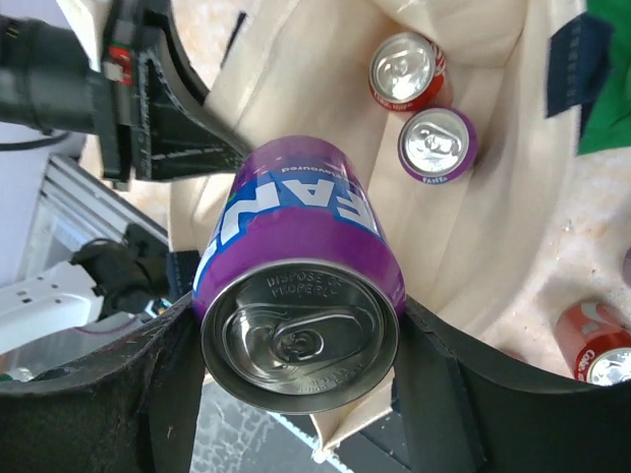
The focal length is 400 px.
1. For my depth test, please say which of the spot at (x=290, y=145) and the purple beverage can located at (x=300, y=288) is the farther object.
spot at (x=290, y=145)
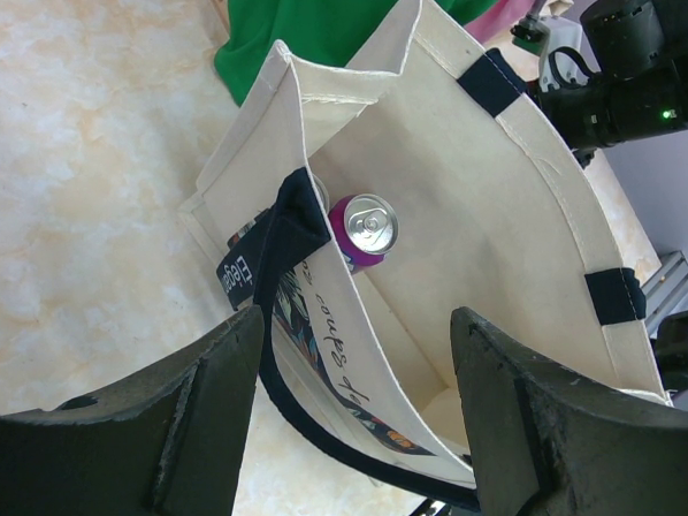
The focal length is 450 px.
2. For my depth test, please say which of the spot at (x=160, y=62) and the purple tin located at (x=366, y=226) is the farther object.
spot at (x=160, y=62)
